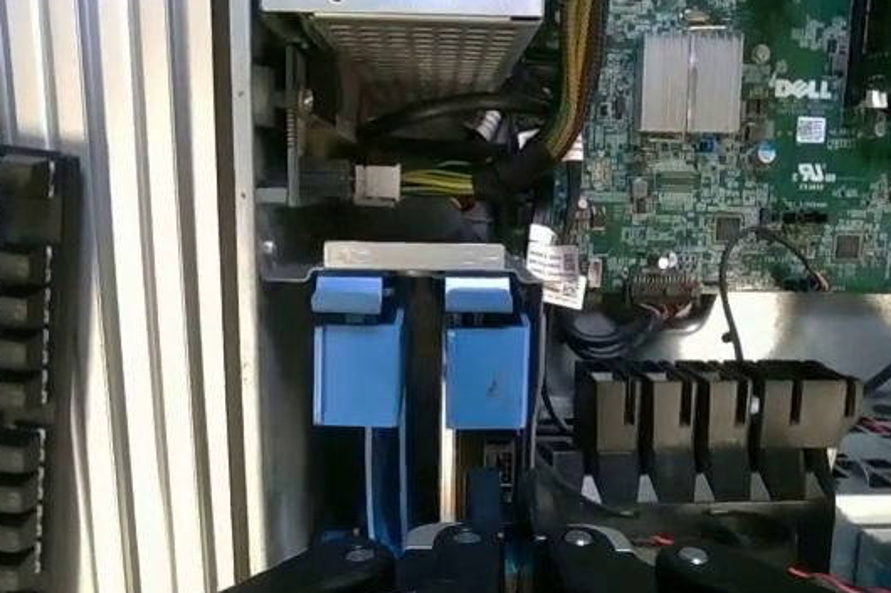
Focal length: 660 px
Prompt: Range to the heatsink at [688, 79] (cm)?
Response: 28.6 centimeters

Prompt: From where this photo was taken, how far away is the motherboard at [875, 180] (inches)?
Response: 11.9 inches

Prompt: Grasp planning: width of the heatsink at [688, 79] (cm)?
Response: 4.6 centimeters

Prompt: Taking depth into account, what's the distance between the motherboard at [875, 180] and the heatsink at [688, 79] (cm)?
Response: 10.3 centimeters

